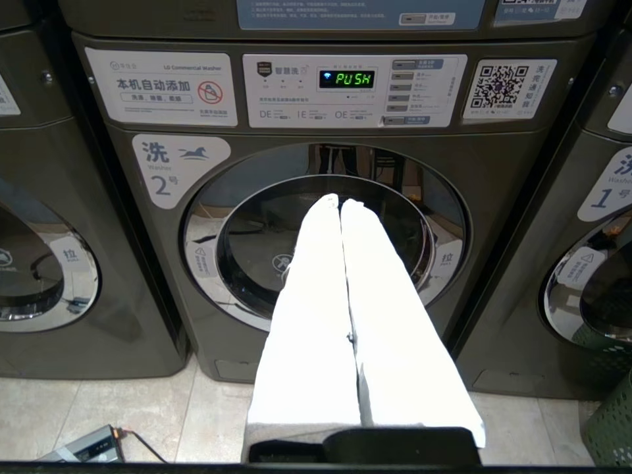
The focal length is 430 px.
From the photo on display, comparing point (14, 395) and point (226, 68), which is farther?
point (14, 395)

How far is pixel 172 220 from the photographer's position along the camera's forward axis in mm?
751

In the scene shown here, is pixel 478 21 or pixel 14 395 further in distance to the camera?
pixel 14 395

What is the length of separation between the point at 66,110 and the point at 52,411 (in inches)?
37.05

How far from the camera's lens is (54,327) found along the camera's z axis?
99.2 centimetres

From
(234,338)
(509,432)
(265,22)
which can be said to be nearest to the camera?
(265,22)

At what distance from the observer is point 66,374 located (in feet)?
3.91

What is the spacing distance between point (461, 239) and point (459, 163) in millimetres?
186

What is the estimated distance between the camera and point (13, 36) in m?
0.53

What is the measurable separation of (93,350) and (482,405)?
1.07m

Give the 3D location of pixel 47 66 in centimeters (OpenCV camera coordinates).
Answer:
(-36.8, -23.4, 57.6)

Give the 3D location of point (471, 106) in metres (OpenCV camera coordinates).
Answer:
(0.211, -0.178, 0.597)

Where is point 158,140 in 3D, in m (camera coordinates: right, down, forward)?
(-0.231, -0.142, 0.624)

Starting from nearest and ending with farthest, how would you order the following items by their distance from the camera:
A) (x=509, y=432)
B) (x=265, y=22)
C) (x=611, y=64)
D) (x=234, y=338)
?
(x=265, y=22)
(x=611, y=64)
(x=234, y=338)
(x=509, y=432)

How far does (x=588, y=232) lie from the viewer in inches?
29.44

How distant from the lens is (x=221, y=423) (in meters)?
1.17

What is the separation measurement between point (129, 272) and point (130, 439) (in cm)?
53.4

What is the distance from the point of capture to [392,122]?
604 millimetres

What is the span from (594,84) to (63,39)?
0.73 metres

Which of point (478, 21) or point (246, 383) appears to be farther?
point (246, 383)

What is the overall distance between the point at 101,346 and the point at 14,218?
457 millimetres

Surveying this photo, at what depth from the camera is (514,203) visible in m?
0.77

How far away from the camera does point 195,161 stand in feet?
2.13
